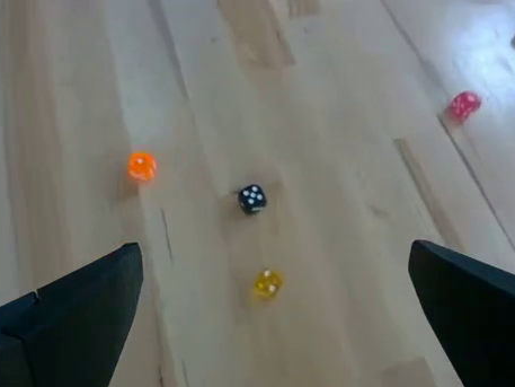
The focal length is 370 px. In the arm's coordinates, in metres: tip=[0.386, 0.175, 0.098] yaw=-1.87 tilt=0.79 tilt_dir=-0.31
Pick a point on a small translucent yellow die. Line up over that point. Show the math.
Small translucent yellow die: pixel (269, 281)
Where the gripper would land: (268, 313)
Gap right in the image ≈ 0.000 m
Gap up in the image ≈ 0.017 m
Image right, in the arm's axes = (cos(yaw), sin(yaw)) = (cos(-1.87), sin(-1.87)) = (-0.295, -0.956)
Image up, in the arm's axes = (-sin(yaw), cos(yaw)) = (0.956, -0.295)
Move = gap right × image right + gap up × image up = 0.000 × (-0.295, -0.956) + 0.017 × (0.956, -0.295) = (0.016, -0.005) m
New position = tip + move = (0.386, 0.175) + (0.016, -0.005) = (0.402, 0.170) m
Distance to move = √(0.016² + (-0.005)²) = 0.017 m
Lined up to begin with (within 0.02 m)? 0.017 < 0.02, so yes
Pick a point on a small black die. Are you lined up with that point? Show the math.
Small black die: pixel (251, 198)
Where the gripper would land: (268, 313)
Gap right in the image ≈ -0.011 m
Gap up in the image ≈ 0.065 m
Image right, in the arm's axes = (cos(yaw), sin(yaw)) = (cos(-1.87), sin(-1.87)) = (-0.295, -0.956)
Image up, in the arm's axes = (-sin(yaw), cos(yaw)) = (0.956, -0.295)
Move = gap right × image right + gap up × image up = -0.011 × (-0.295, -0.956) + 0.065 × (0.956, -0.295) = (0.065, -0.009) m
New position = tip + move = (0.386, 0.175) + (0.065, -0.009) = (0.451, 0.166) m
Distance to move = √(0.065² + (-0.009)²) = 0.066 m
Lined up (within 0.02 m)? 0.066 ≥ 0.02, so no
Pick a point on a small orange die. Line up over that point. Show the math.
Small orange die: pixel (142, 161)
Where the gripper would land: (268, 313)
Gap right in the image ≈ -0.077 m
Gap up in the image ≈ 0.086 m
Image right, in the arm's axes = (cos(yaw), sin(yaw)) = (cos(-1.87), sin(-1.87)) = (-0.295, -0.956)
Image up, in the arm's axes = (-sin(yaw), cos(yaw)) = (0.956, -0.295)
Move = gap right × image right + gap up × image up = -0.077 × (-0.295, -0.956) + 0.086 × (0.956, -0.295) = (0.105, 0.048) m
New position = tip + move = (0.386, 0.175) + (0.105, 0.048) = (0.491, 0.223) m
Distance to move = √(0.105² + 0.048²) = 0.115 m
Lined up to begin with (within 0.02 m)? 0.115 ≥ 0.02, so no
